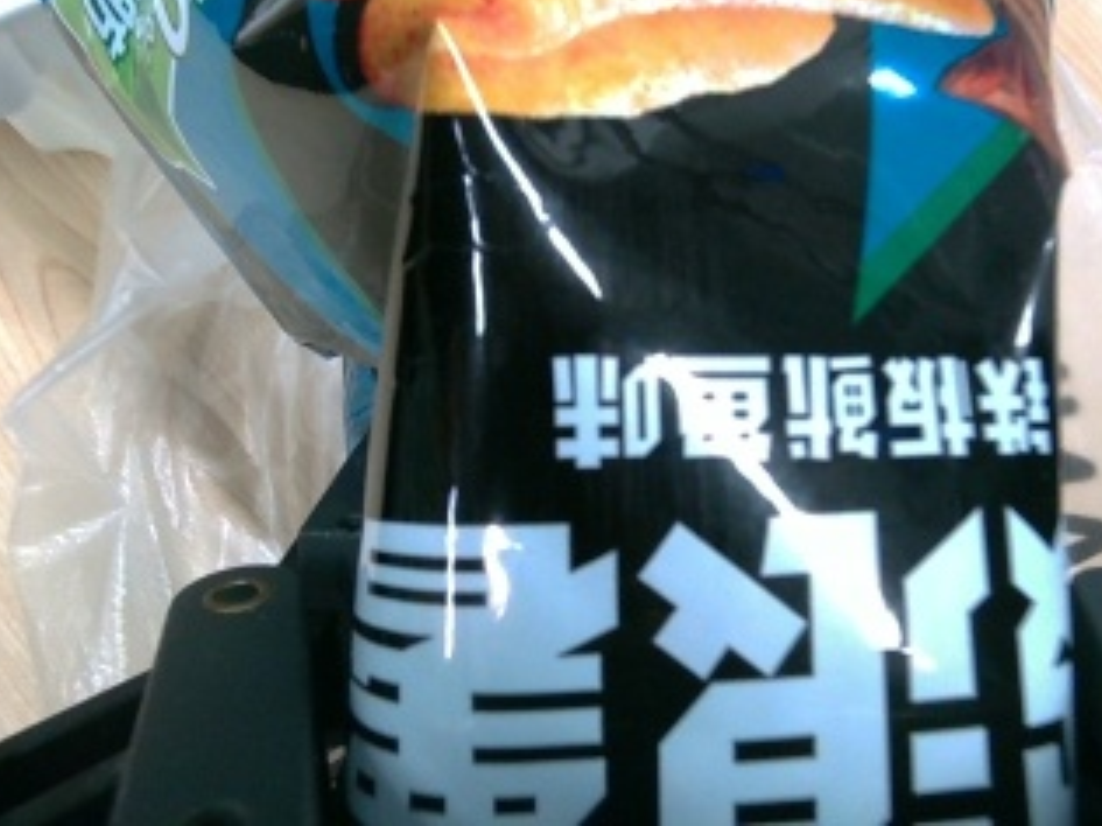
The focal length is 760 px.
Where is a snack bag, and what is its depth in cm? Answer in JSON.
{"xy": [715, 572], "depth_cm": 5.7}
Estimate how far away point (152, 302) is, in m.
0.178
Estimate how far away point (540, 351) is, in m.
0.056
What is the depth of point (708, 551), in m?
0.057
